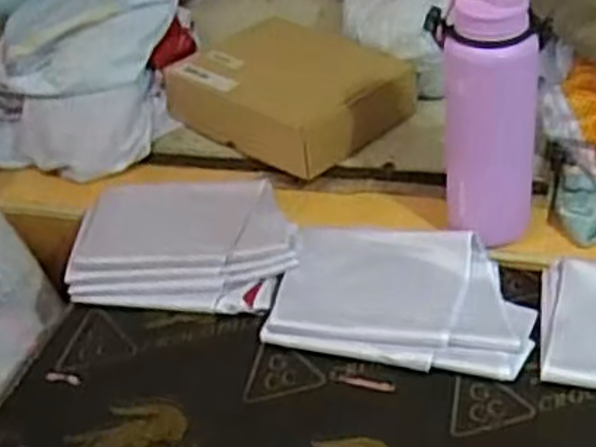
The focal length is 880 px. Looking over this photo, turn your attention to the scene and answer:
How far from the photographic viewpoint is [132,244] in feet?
3.182

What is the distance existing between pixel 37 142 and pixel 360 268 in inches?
18.56

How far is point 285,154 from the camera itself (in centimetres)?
103.5

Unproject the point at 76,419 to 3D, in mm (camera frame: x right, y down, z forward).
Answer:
(-203, 181, 833)

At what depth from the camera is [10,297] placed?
0.999 m

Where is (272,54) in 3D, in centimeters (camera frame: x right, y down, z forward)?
(-3.3, -22.1, 116.2)

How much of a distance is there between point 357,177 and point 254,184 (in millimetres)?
123

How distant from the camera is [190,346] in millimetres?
899

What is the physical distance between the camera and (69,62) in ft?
3.816

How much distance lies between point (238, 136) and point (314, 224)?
0.577 ft

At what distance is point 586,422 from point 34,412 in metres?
0.508

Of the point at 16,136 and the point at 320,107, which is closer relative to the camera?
the point at 320,107

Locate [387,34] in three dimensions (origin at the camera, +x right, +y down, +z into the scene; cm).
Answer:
(11.4, -23.9, 111.1)

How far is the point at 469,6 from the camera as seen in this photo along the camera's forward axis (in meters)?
0.812

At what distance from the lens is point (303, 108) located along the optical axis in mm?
1021

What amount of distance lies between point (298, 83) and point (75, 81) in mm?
293

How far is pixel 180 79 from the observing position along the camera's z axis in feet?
3.746

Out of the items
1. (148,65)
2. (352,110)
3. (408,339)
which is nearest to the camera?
(408,339)

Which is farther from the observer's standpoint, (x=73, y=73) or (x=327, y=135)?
(x=73, y=73)

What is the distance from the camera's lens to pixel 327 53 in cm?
114.9

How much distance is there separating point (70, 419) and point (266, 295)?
226mm

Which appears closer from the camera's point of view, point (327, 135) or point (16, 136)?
point (327, 135)

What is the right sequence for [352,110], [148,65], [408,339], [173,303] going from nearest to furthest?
1. [408,339]
2. [173,303]
3. [352,110]
4. [148,65]
